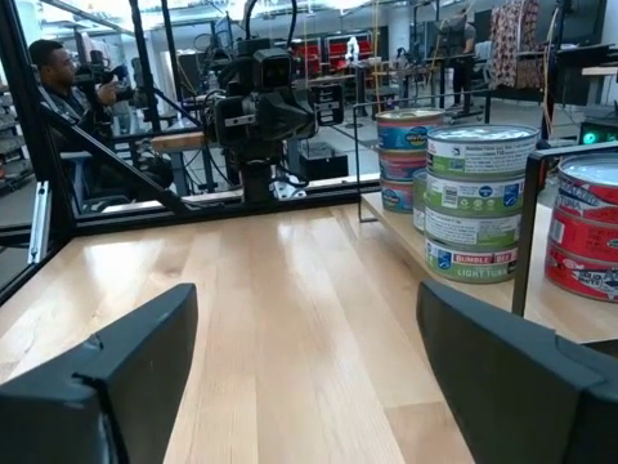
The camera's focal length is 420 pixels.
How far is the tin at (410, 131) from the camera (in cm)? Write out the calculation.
True size ≈ 5.2 cm
Opposite edges: (410, 110), (410, 150)
Size in pixels = 150 − 110 = 40 px
Depth = focal length × true size ÷ size in pixels = 420 × 5.2 ÷ 40 = 54.6 cm
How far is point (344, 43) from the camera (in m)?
4.289
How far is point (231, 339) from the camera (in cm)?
39.8
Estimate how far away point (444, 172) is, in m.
0.365
